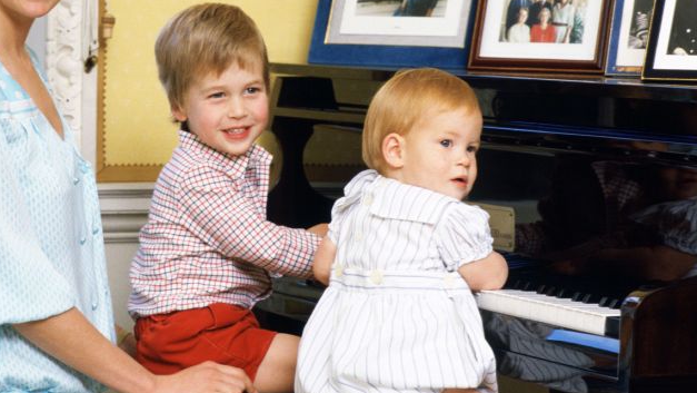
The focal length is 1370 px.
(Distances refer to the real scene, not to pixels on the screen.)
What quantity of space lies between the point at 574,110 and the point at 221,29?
26.0 inches

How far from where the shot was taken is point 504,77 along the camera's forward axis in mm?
2614

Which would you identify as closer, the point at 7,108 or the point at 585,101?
the point at 7,108

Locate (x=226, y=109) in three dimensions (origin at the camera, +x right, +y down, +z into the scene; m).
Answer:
(-0.22, -0.15, 2.42)

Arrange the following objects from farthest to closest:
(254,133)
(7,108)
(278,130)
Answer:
(278,130)
(254,133)
(7,108)

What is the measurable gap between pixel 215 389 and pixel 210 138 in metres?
0.44

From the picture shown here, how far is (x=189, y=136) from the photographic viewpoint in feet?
8.08

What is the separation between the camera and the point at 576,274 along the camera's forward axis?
8.35 feet

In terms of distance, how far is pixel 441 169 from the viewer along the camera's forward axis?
7.39 feet

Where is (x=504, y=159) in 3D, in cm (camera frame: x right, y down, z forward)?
(31, -7, 270)

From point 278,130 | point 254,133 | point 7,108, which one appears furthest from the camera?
point 278,130

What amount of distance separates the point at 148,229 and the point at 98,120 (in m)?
1.02

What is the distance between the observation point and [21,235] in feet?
6.69

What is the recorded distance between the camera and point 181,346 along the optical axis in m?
2.43

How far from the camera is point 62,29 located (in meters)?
3.28

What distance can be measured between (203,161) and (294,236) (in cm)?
21

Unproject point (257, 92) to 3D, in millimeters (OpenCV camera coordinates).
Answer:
(-163, -185, 2450)

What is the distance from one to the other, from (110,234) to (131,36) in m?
0.50

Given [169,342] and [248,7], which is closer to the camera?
[169,342]

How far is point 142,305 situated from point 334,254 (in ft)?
1.19

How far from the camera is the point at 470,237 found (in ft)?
7.38

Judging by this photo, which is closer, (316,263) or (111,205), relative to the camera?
(316,263)

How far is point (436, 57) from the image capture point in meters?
3.09
